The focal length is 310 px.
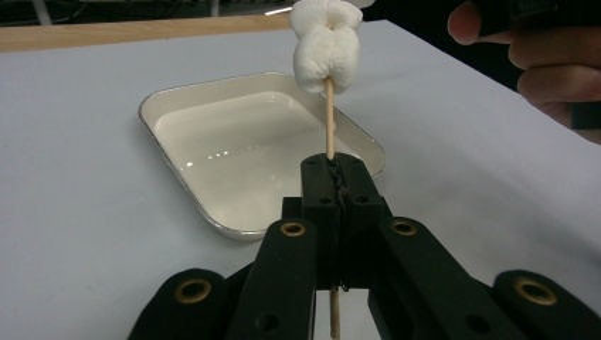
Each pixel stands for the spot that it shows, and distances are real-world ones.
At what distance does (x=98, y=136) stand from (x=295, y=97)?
16.9 cm

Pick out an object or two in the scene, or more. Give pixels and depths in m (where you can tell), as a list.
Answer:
- thin wooden skewer [328, 118]
- shallow cream tray [176, 106]: 0.252 m
- pale table [85, 213]: 0.178 m

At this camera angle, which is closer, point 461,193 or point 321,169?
point 321,169

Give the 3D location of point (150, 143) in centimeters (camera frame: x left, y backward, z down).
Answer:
(11.1, -22.7, -2.0)

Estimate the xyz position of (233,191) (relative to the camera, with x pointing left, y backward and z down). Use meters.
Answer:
(0.046, -0.210, 0.015)

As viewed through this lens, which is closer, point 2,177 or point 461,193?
point 2,177

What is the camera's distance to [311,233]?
0.07 meters

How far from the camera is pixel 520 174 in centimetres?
29.8

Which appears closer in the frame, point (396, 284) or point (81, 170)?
point (396, 284)

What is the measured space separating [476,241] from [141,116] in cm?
25.9

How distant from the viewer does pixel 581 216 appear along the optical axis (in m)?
0.27

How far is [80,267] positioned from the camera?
0.16 metres

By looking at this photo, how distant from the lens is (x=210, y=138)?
241mm

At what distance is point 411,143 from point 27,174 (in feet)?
0.97

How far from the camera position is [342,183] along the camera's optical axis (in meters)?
0.09

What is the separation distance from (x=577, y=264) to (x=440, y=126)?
0.16 metres

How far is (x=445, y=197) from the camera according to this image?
0.827ft

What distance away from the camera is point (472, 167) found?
0.950 feet
